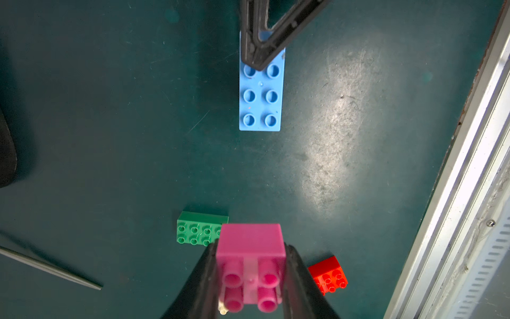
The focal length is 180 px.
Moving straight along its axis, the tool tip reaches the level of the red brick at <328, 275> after 90 millimetres.
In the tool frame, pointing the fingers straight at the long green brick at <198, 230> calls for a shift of 69 millimetres left and 93 millimetres down.
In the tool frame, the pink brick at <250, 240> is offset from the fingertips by 1 millimetre left, 15 millimetres up and 2 millimetres back.
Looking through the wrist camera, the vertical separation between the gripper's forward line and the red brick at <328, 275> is 165 millimetres down.
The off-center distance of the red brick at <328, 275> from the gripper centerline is 106 millimetres right.
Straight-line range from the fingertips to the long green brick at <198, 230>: 152 millimetres.
